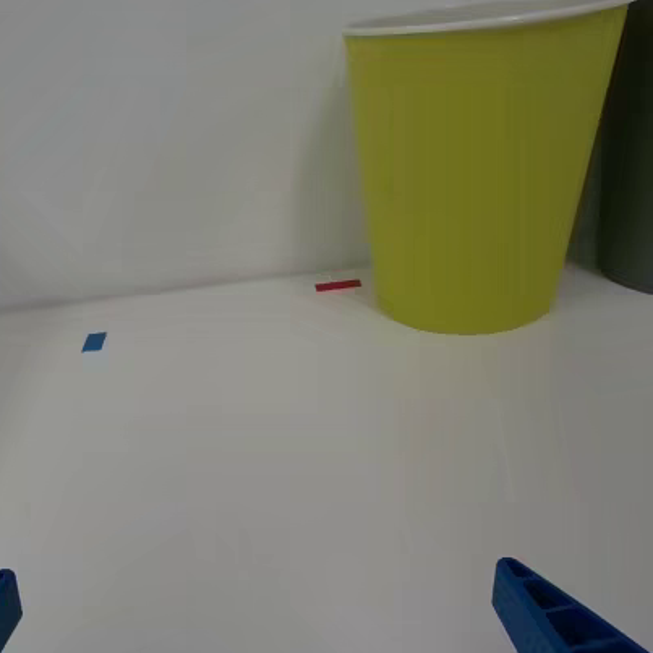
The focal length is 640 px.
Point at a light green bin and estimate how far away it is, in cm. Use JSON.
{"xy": [482, 164], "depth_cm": 44.3}
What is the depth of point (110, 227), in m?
0.649
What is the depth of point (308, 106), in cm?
59.4
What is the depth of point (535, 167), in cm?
44.6
